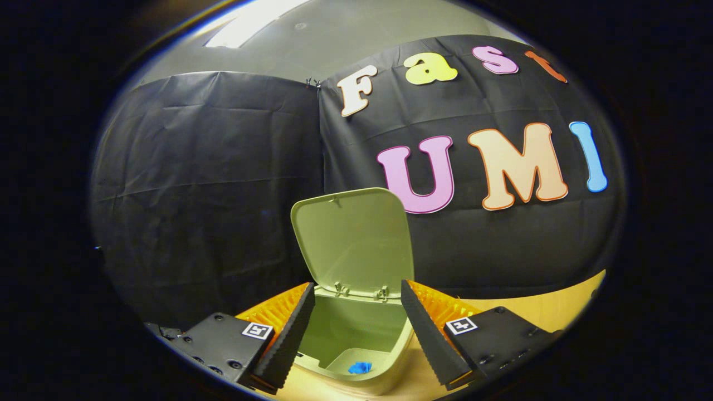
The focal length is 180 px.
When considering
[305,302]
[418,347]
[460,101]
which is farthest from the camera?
[460,101]

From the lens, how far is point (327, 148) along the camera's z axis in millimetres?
972

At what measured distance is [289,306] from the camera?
10.3cm

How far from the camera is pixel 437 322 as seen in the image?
0.254 feet

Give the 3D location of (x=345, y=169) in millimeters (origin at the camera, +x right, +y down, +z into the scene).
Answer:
(-33, -285, 907)

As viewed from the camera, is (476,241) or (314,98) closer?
(476,241)

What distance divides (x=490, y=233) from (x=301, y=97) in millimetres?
1297

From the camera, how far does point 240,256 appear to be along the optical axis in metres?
0.747

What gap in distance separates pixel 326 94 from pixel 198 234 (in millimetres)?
1173

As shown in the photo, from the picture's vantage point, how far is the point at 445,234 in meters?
0.625

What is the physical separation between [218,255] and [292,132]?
0.833 metres

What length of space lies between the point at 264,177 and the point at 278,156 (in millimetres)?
147

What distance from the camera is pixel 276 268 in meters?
0.829

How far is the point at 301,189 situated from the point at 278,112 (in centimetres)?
54.3

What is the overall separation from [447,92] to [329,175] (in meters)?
0.769

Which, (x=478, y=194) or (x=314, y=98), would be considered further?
(x=314, y=98)

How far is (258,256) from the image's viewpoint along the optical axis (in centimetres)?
78.8

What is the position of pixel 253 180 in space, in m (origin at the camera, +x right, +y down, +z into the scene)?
(-0.475, -0.205, 0.773)

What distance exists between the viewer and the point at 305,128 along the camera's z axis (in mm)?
934

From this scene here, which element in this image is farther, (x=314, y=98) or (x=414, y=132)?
(x=314, y=98)

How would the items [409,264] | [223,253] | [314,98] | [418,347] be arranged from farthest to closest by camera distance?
[314,98], [223,253], [418,347], [409,264]

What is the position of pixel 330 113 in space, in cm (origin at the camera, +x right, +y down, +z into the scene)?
(-12.7, -69.9, 91.8)

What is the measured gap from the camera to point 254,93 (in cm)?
69.9
